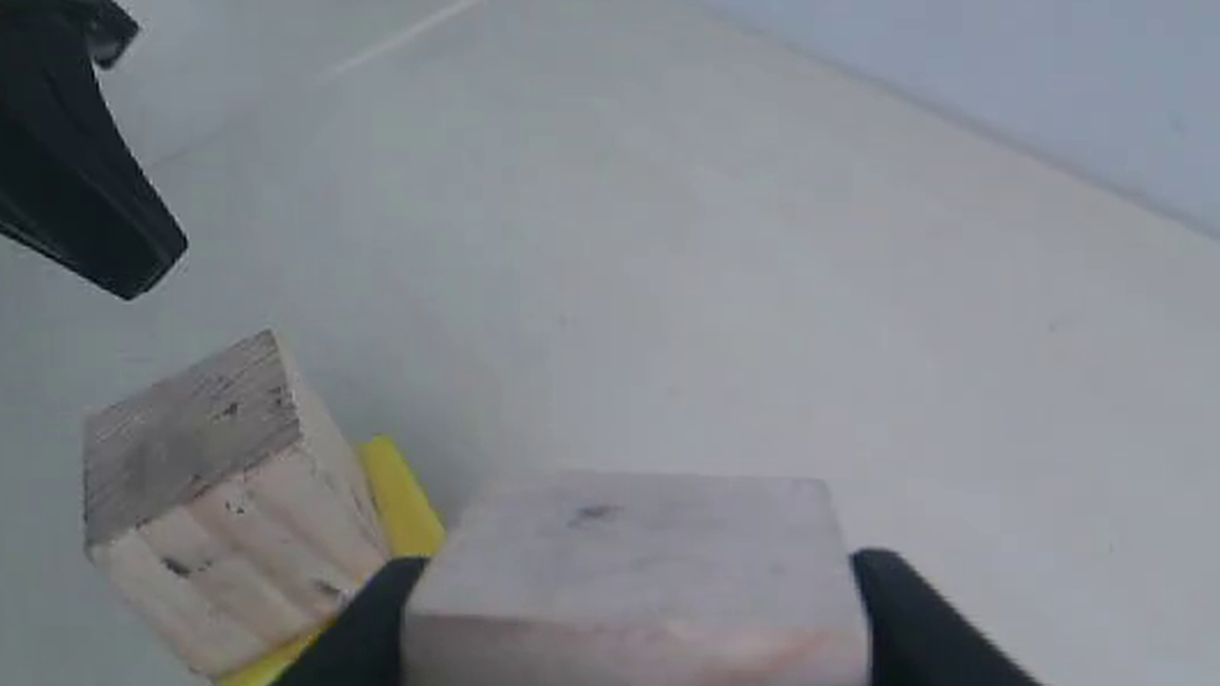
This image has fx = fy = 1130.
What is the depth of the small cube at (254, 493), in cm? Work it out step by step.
Actual span ≈ 5.8 cm
Opposite edges: (108, 572), (348, 444)
Apparent span = sqrt((348 - 108)^2 + (572 - 444)^2) = 272 px
Distance from the camera = focal length * actual span / apparent span = 1130 * 5.8 / 272 = 24.1 cm
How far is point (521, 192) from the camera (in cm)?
67.9
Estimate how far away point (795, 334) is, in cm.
51.0
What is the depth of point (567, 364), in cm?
54.4
